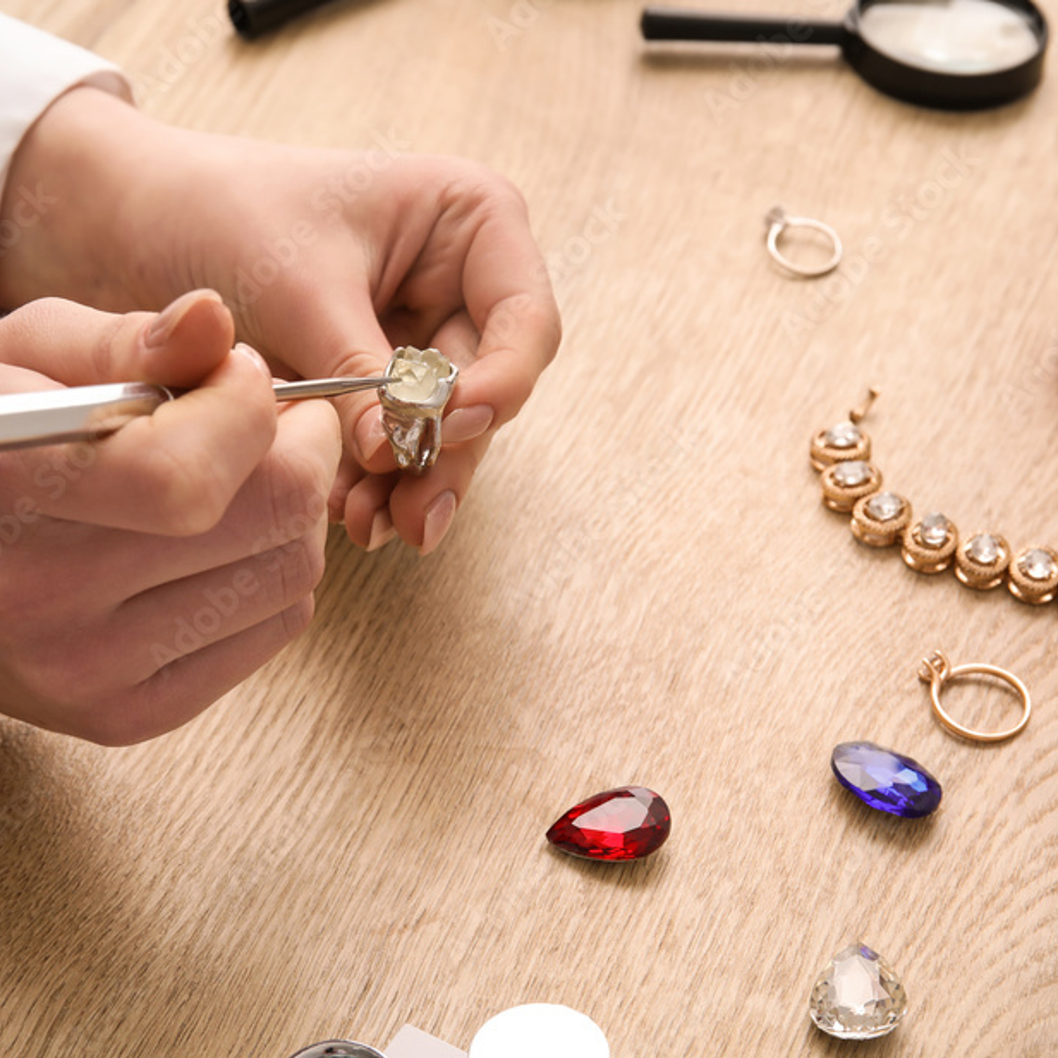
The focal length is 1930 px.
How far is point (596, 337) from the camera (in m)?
0.512
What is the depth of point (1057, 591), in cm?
45.9
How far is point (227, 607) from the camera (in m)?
0.392
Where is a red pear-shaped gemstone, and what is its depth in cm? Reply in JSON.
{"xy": [614, 825], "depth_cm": 40.8}
